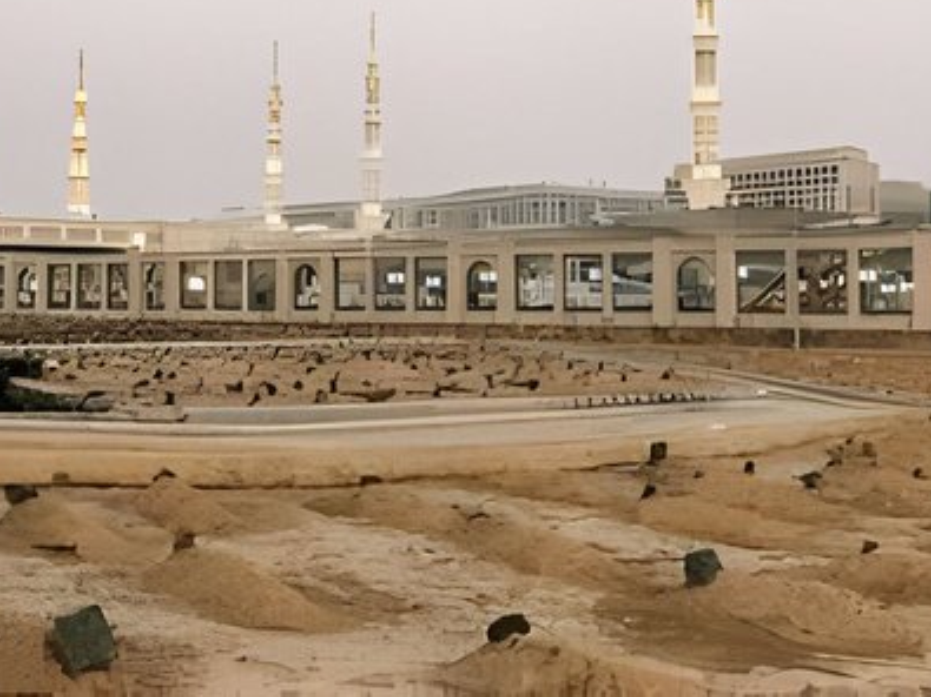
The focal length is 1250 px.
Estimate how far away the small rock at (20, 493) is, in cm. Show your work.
Edge pixels: (4, 496), (38, 490)
True size ≈ 36.9 cm
Size in the image = √((38 - 4)² + (496 - 490)²) = 35 px
Distance from the camera = focal length · true size / size in the image = 1250 · 36.9 / 35 = 1317.9 cm
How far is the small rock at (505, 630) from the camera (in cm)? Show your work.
Edge pixels: (485, 634), (529, 621)
True size ≈ 31.3 cm
Size in the image = √((529 - 485)² + (634 - 621)²) = 46 px
Distance from the camera = focal length · true size / size in the image = 1250 · 31.3 / 46 = 850.5 cm
